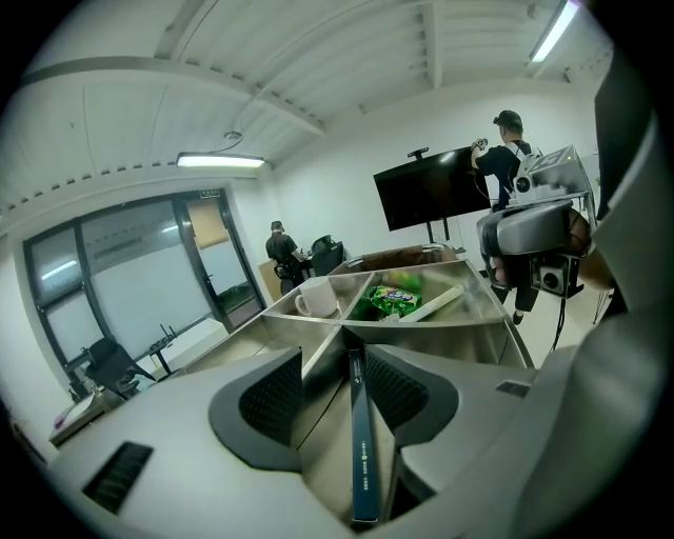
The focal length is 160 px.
### Camera-to-spot at [277, 230] range?
(a) 2.4 meters
(b) 1.1 meters
a

### nearer the camera? the spot at [263, 236] or the spot at [410, 260]
(a) the spot at [410, 260]
(b) the spot at [263, 236]
a

### Which has the larger depth value, the spot at [387, 252] or the spot at [320, 206]?
(a) the spot at [387, 252]
(b) the spot at [320, 206]
b

### Does the spot at [470, 215] appear deeper in the image than the spot at [262, 290]?
(a) Yes
(b) No
b

### how far the spot at [262, 290] from the spot at [410, 260]
(a) 5.0 meters
(b) 2.9 meters
b

